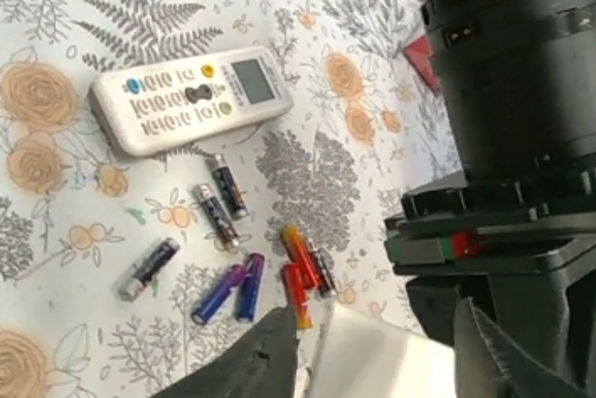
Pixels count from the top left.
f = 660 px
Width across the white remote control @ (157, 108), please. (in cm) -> 4.9
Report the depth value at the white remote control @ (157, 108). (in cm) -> 37.2
